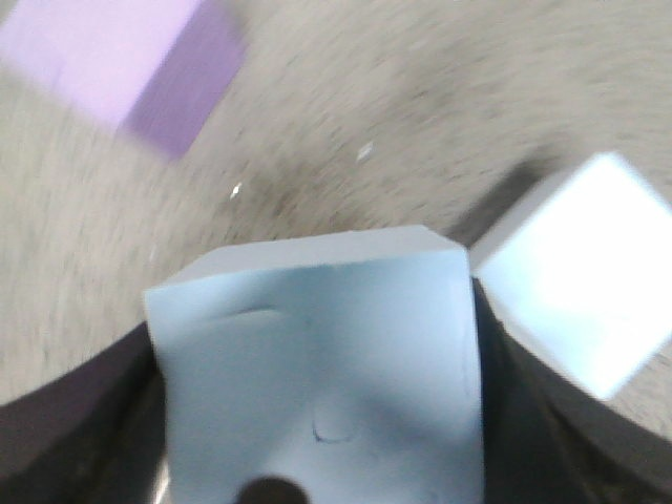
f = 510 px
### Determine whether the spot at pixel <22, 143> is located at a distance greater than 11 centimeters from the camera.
yep

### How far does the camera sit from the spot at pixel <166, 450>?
9.8 centimeters

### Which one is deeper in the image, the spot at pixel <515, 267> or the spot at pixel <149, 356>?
the spot at pixel <515, 267>

